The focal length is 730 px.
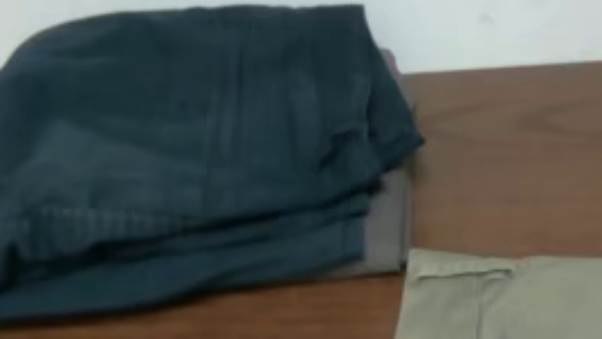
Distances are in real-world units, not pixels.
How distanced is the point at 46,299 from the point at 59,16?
0.997 feet

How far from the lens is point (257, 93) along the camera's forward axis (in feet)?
1.576

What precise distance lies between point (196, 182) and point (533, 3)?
309 mm

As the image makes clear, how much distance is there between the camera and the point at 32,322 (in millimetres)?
408

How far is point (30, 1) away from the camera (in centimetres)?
62.1

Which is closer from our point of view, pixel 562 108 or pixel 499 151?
pixel 499 151

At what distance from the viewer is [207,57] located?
0.518 meters

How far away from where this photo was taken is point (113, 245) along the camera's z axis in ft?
1.302

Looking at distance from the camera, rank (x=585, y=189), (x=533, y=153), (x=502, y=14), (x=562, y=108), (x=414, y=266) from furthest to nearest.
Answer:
1. (x=502, y=14)
2. (x=562, y=108)
3. (x=533, y=153)
4. (x=585, y=189)
5. (x=414, y=266)

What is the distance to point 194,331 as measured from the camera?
0.379 meters

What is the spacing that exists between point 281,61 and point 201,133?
0.292ft

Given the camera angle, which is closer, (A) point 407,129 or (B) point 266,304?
(B) point 266,304

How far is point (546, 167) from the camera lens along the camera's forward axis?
17.79 inches

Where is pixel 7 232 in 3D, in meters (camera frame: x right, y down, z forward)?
(-0.140, 0.031, 0.384)

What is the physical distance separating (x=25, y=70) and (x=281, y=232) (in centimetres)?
21.3

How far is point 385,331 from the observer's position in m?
0.352

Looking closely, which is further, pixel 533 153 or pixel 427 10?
pixel 427 10

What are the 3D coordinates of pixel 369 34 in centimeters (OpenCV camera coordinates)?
(5.1, -9.8, 53.0)

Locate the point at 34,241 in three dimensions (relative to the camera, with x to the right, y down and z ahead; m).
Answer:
(-0.129, 0.036, 0.387)

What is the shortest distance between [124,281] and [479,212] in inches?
7.86

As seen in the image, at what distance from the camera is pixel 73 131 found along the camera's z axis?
45.8cm

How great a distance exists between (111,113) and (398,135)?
0.178 m

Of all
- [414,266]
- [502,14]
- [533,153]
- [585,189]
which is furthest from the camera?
[502,14]
